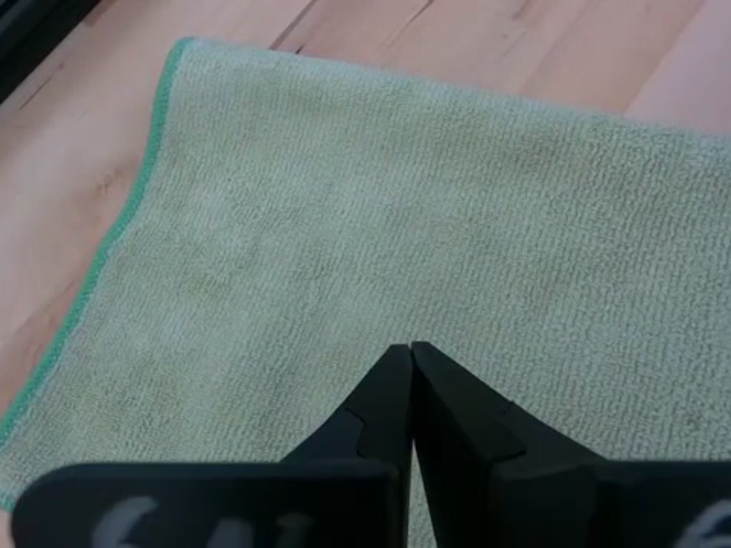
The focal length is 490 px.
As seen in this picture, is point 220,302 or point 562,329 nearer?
point 562,329

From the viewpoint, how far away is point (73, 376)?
16.9 centimetres

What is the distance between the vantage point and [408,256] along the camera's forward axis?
0.524ft

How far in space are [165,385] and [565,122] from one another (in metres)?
0.159

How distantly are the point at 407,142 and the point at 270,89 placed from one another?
61 mm

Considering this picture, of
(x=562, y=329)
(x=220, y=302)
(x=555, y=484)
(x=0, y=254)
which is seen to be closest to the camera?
(x=555, y=484)

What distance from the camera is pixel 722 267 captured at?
14.1 centimetres

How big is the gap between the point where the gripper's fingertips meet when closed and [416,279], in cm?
5.1

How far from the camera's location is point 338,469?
0.035 metres

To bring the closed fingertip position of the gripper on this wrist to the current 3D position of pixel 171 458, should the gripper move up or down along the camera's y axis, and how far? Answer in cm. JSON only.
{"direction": "down", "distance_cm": 3.8}

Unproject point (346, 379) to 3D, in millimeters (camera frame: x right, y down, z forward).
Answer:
(-6, 32, 151)

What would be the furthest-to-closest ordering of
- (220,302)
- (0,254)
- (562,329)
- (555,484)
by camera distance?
(0,254)
(220,302)
(562,329)
(555,484)

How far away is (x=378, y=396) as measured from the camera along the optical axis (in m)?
0.077

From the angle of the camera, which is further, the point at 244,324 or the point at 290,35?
the point at 290,35

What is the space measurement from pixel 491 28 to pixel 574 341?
0.118 metres

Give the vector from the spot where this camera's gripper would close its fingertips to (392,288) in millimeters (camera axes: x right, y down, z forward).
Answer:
(-1, -16, 48)

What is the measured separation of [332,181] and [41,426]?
5.12 inches

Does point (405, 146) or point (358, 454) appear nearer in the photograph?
point (358, 454)

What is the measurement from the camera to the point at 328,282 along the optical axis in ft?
0.532

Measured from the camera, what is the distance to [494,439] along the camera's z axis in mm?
63

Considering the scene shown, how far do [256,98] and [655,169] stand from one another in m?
0.143

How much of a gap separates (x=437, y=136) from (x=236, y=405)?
112 millimetres

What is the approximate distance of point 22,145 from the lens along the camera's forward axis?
20.9 cm

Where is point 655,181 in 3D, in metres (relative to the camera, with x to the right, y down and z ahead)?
(0.090, -0.028, 0.153)

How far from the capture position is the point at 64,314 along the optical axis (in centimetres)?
17.7

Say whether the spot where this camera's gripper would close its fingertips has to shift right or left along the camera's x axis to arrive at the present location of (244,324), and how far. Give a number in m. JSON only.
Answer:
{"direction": "left", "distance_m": 0.049}

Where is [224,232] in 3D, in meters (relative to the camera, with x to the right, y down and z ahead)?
(-0.050, -0.015, 0.176)
